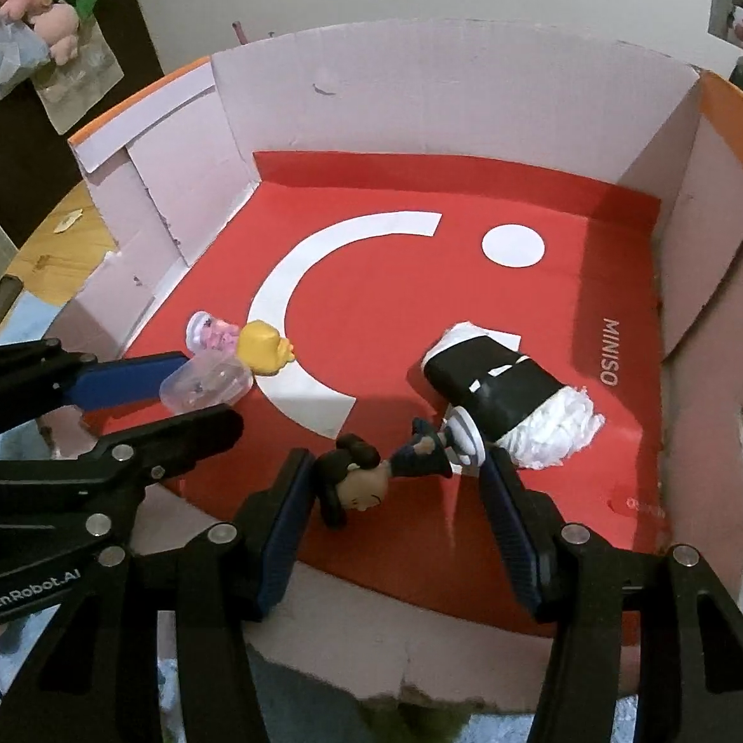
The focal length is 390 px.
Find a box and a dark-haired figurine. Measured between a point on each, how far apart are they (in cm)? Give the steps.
Box: at (696, 208), depth ≈ 12.1 cm
Dark-haired figurine: at (351, 475), depth ≈ 10.6 cm
Difference in the image plane ≈ 17.0 cm
Depth difference = 12.1 − 10.6 = 1.5 cm
Total distance = √(difference in the image plane² + depth difference²) = √(17.0² + 1.5²) = 17.1 cm
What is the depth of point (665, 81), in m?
0.107
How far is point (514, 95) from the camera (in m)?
0.150
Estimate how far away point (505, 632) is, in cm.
9.1
